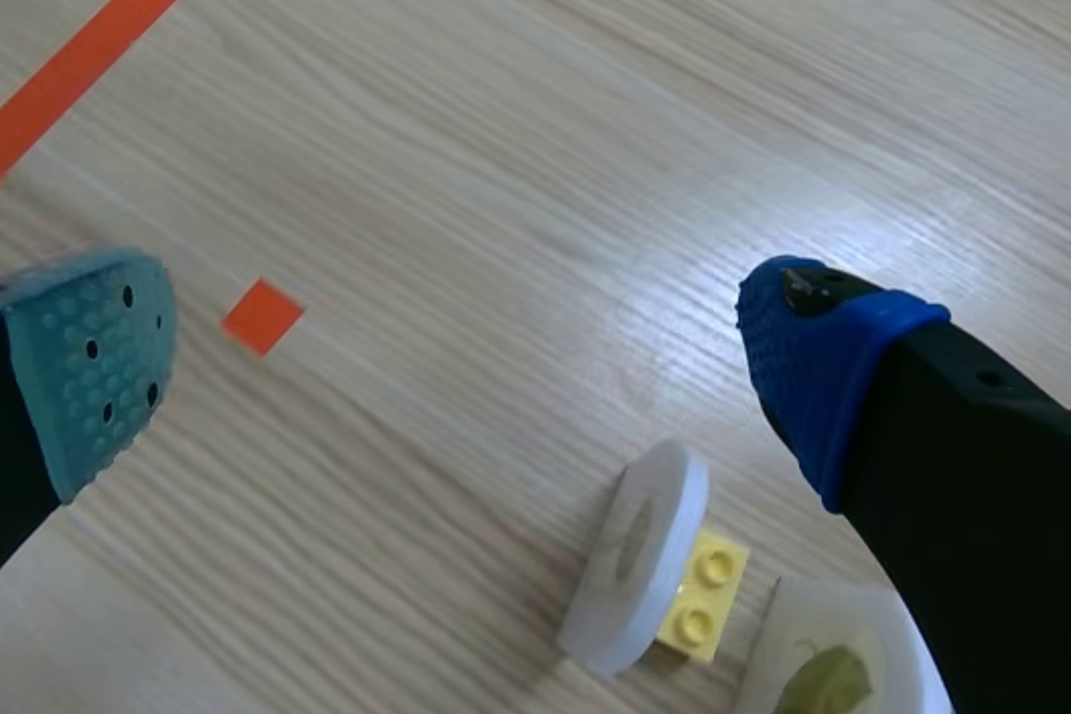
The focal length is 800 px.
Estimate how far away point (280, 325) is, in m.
0.256
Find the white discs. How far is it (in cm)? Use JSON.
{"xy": [639, 556], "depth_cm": 17.3}
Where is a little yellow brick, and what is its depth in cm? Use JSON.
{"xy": [702, 591], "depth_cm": 21.7}
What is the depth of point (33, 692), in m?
0.218
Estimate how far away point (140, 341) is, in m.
0.111
